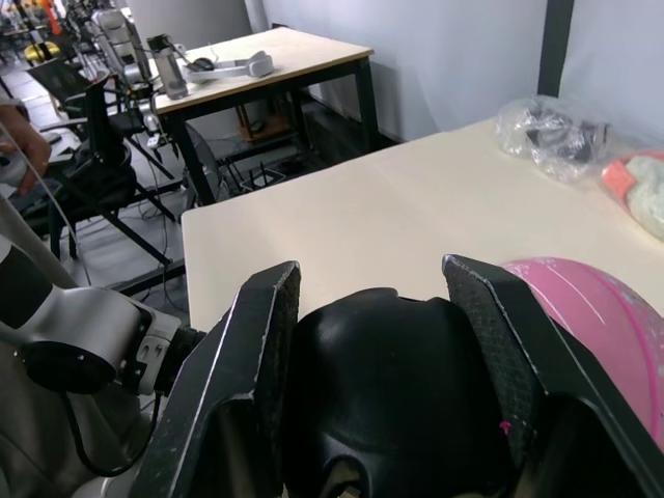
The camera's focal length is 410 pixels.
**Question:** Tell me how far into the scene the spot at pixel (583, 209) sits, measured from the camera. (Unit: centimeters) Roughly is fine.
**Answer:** 62cm.

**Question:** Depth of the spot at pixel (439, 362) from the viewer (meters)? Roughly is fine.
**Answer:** 0.07m.

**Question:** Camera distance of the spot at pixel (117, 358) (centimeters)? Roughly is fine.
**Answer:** 32cm.

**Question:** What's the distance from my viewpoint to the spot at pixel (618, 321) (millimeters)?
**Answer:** 254mm.

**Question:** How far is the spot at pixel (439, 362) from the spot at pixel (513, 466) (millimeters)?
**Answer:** 19mm.

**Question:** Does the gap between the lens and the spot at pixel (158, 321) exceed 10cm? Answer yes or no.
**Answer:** Yes.

